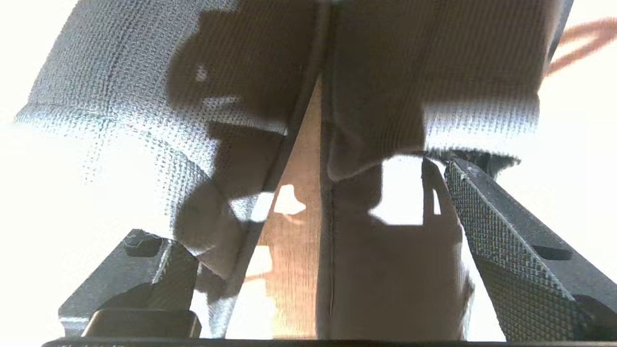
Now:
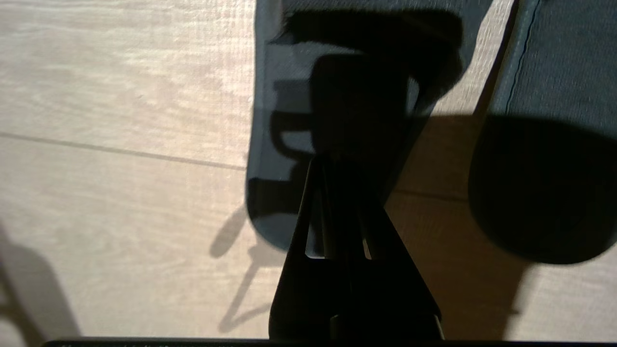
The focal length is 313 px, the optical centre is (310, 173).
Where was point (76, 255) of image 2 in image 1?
out of view
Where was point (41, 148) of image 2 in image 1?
out of view
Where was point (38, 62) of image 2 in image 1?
out of view
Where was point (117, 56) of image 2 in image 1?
out of view
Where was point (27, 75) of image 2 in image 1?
out of view
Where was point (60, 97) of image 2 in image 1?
out of view
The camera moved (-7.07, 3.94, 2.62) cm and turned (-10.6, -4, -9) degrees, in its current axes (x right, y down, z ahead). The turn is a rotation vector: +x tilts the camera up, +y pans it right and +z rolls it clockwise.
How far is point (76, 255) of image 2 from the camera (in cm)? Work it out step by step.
Match in image 1: out of view, so can't triangulate
Depth by eye ≈ 21.5 cm
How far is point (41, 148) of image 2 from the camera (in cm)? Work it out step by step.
Match in image 1: out of view, so can't triangulate
Depth by eye ≈ 18.4 cm
